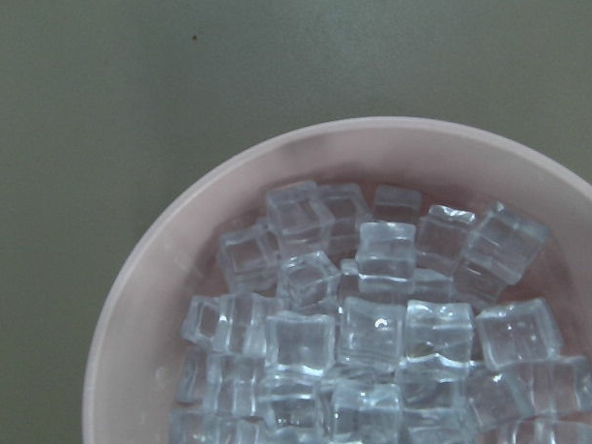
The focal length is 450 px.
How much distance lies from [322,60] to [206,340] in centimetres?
15.9

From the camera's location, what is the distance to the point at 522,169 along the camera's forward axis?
145 mm

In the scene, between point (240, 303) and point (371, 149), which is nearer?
point (371, 149)

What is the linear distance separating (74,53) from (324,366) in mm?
228

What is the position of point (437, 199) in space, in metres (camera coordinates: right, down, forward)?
(0.059, -0.009, 0.187)

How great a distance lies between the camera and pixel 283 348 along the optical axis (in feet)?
0.59

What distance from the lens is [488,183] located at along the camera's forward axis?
0.16 metres

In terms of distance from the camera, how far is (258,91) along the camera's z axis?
0.25 meters

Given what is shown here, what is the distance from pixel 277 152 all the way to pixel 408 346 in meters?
0.09

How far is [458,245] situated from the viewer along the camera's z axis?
182mm

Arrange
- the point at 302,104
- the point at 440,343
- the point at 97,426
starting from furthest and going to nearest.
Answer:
the point at 302,104 > the point at 440,343 > the point at 97,426

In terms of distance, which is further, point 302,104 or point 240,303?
point 302,104

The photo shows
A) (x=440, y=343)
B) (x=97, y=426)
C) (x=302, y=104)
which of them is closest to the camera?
(x=97, y=426)

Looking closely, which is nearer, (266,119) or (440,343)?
(440,343)

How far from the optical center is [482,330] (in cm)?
17.7

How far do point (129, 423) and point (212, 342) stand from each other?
0.04 metres

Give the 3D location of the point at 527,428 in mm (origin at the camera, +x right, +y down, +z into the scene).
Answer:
(88, 79, 170)

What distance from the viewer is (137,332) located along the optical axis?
16.8 centimetres

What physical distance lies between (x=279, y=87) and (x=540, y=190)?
0.492 feet

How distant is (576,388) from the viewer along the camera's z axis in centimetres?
17.1

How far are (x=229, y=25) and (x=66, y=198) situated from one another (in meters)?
0.14

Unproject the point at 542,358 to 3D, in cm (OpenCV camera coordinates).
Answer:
(9.6, 5.3, 17.3)

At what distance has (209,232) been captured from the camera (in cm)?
18.0
